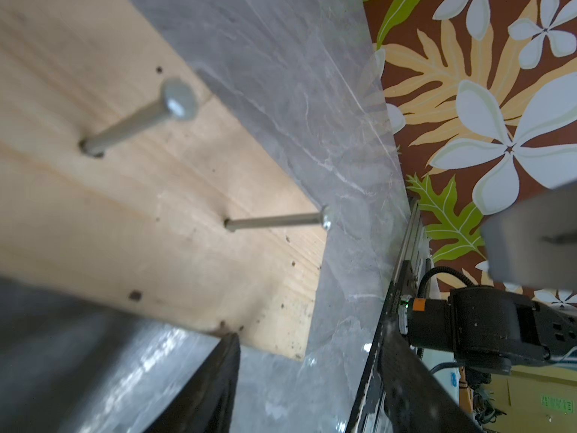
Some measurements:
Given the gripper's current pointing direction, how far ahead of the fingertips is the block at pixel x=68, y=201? Looks like 0.8 centimeters.
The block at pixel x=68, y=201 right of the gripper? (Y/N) N
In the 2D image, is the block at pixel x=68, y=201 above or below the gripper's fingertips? In the 2D image, the block at pixel x=68, y=201 is above the gripper's fingertips.
